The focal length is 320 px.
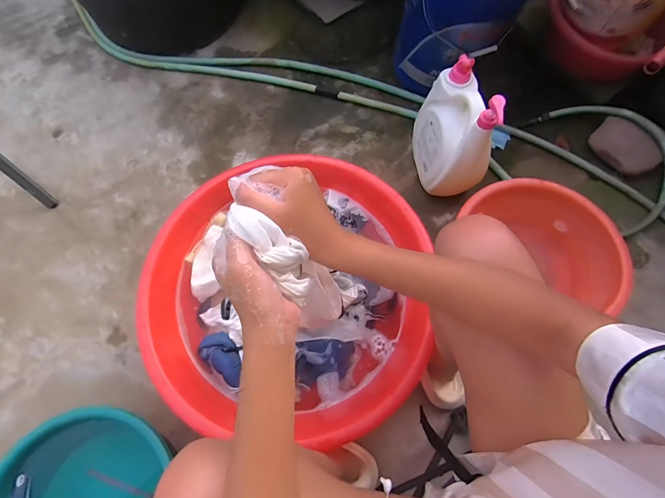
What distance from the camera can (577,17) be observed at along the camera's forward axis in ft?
2.729

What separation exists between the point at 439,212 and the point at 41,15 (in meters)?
1.564

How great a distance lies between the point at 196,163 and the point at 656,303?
47.56 inches

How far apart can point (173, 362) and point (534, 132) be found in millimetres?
1060

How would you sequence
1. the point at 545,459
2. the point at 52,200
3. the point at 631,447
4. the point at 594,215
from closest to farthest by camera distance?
the point at 631,447
the point at 545,459
the point at 594,215
the point at 52,200

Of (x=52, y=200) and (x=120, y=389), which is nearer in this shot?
(x=120, y=389)

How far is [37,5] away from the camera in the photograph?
3.886 feet

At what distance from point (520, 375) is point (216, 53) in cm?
125.5

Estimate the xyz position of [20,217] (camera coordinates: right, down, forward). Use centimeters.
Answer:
(-84.3, -8.6, 87.4)

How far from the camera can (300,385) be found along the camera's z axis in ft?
2.243

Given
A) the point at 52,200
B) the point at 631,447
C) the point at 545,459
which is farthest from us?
the point at 52,200

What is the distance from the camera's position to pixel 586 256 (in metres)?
0.728

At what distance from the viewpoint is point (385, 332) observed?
2.266 ft

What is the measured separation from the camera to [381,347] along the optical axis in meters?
0.667

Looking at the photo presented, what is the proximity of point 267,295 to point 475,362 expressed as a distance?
0.920ft

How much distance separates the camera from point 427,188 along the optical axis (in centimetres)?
86.6

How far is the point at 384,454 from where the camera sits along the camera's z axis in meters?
0.688

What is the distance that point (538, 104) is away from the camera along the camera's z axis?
3.567ft

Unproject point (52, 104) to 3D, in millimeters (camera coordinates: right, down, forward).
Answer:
(-911, -472, 1053)

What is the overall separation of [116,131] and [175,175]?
266mm

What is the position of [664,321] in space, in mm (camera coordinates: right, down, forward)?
(741, 162, 722)

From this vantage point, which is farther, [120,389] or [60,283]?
[60,283]

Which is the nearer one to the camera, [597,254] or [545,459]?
[545,459]
